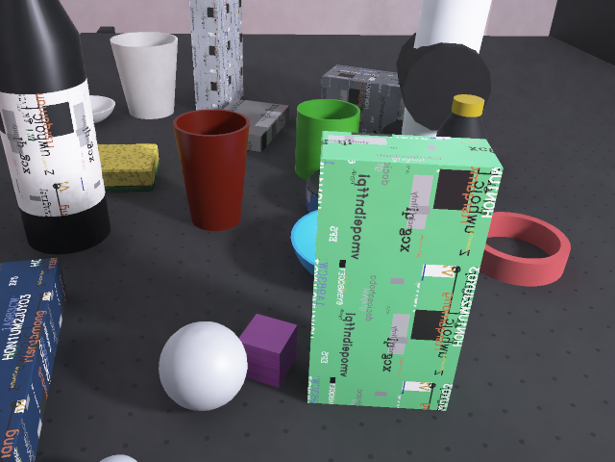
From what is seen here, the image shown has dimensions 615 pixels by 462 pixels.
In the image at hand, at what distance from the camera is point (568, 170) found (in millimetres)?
732

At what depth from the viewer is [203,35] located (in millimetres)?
802

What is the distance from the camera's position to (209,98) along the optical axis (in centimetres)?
84.8

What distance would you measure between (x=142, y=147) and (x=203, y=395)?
403mm

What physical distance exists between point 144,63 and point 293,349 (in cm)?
52.5

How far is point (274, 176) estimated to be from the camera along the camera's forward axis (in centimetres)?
68.4

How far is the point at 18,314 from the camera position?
1.305ft

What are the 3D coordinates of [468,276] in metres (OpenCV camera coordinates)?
(0.092, 0.026, 0.329)

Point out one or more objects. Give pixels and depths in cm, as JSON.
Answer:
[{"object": "block", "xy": [269, 349], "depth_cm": 38.5}, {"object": "cup", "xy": [213, 165], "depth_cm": 52.8}]

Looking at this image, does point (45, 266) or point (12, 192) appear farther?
point (12, 192)

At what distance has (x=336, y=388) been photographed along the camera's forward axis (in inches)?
14.93

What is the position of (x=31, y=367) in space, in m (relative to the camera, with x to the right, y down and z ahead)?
(-0.171, 0.084, 0.356)

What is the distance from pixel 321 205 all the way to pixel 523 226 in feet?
1.106

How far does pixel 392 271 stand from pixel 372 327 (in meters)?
0.043

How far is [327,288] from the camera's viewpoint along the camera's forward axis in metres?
0.337

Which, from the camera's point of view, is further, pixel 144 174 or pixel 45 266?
pixel 144 174

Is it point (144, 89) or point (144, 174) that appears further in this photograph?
point (144, 89)

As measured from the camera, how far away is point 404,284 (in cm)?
33.4
